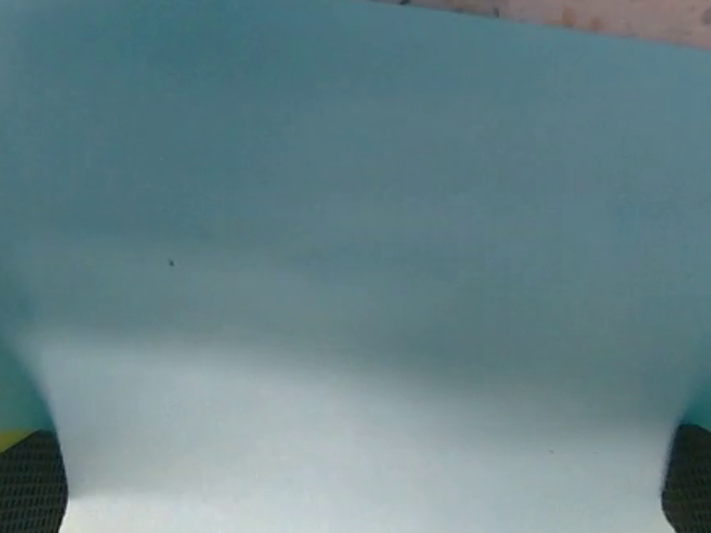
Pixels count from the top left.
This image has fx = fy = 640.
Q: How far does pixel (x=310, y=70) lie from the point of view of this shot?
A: Approximately 7.5 centimeters.
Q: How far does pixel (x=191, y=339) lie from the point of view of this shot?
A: Approximately 8.8 centimeters.
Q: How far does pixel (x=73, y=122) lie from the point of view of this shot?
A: Approximately 7.8 centimeters.
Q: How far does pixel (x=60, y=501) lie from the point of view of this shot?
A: Approximately 9.5 centimeters.
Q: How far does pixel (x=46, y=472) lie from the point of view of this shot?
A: Approximately 9.1 centimeters.
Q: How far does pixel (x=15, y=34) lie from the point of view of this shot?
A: Approximately 7.4 centimeters.
